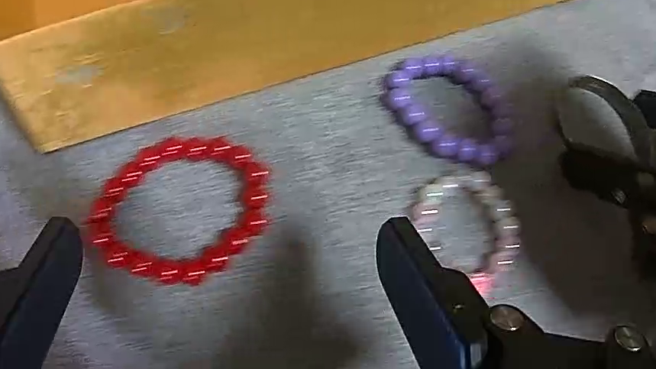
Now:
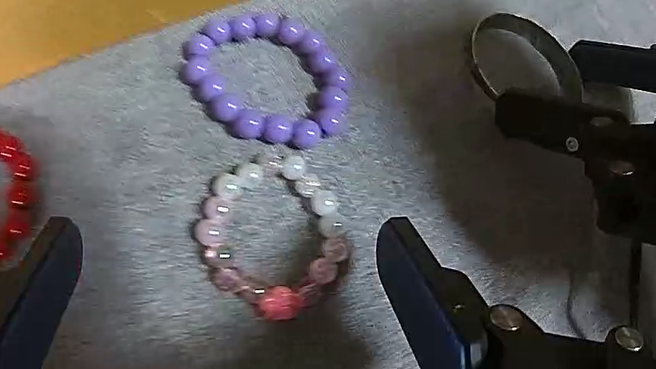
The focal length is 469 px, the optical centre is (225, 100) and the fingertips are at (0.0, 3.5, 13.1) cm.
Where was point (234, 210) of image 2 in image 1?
[436, 213]
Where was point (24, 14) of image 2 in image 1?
[254, 41]
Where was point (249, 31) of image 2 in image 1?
[435, 70]
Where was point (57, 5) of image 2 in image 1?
[281, 36]
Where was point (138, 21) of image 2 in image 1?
[337, 55]
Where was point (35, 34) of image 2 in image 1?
[259, 59]
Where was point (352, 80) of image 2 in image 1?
[512, 114]
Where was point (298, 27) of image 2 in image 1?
[472, 68]
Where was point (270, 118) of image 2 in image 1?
[460, 141]
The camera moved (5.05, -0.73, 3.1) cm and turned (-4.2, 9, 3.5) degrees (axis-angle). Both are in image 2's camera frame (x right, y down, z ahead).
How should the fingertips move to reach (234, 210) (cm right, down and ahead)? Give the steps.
Same point in image 1: (436, 213)
Lens distortion: too large to triangulate
Depth: about 13.9 cm
Right of the camera = (x - centre x) * depth / focal length = (234 - 225) * 13.9 / 469 = 0.3 cm
Down from the camera = (y - centre y) * depth / focal length = (210 - 100) * 13.9 / 469 = 3.3 cm
From the fingertips = (right, down, depth) - fingertips = (0.3, 3.3, 13.9) - (0.0, 3.5, 13.1) = (0.3, -0.2, 0.8) cm
Is that point where the fingertips would close? maybe
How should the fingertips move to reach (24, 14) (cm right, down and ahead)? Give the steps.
Same point in image 1: (254, 41)
Lens distortion: too large to triangulate
Depth: about 14.1 cm
Right of the camera: about -6.5 cm
Down from the camera: about -2.8 cm
From the fingertips = (right, down, depth) - fingertips = (-6.5, -2.8, 14.1) - (0.0, 3.5, 13.1) = (-6.5, -6.3, 1.0) cm
Is that point where the fingertips would close? no
